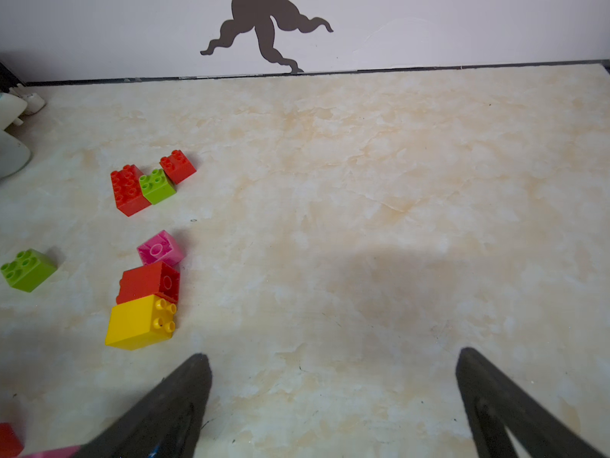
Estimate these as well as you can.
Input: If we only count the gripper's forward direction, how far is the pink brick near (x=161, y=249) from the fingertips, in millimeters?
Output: 169 millimeters.
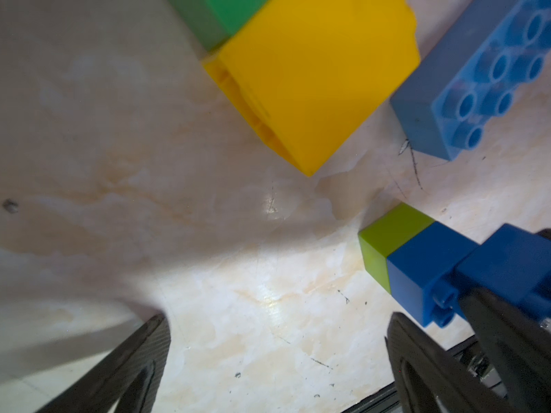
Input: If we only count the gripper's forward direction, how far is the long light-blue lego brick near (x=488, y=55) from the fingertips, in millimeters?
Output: 32 millimeters.
